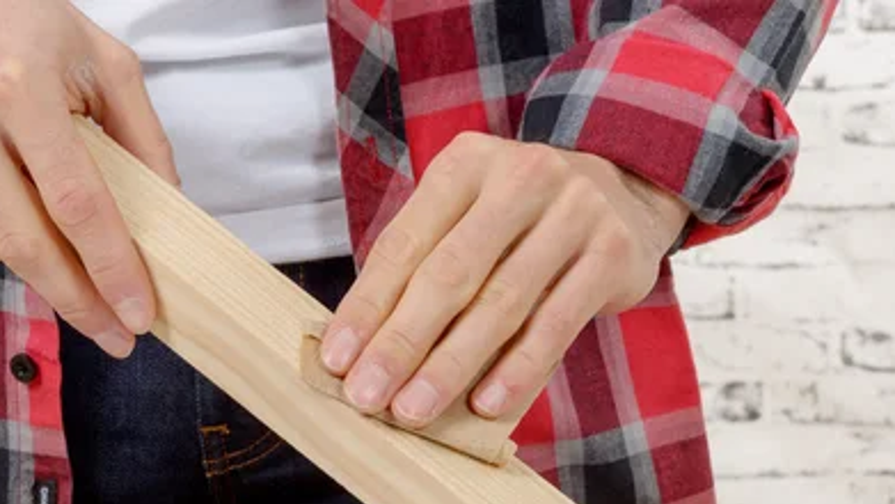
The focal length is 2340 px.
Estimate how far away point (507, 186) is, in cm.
108.3
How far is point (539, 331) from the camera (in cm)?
109.7
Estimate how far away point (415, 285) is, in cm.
105.9
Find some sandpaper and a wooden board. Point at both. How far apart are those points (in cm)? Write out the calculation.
Sandpaper: pixel (440, 429), depth ≈ 107.9 cm
Wooden board: pixel (390, 459), depth ≈ 107.2 cm
Gap in the image plane ≈ 2.7 cm
Depth gap = 107.9 - 107.2 = 0.7 cm
Straight-line distance = √(gap in the image plane² + depth gap²) = √(2.7² + 0.7²) = 2.8 cm
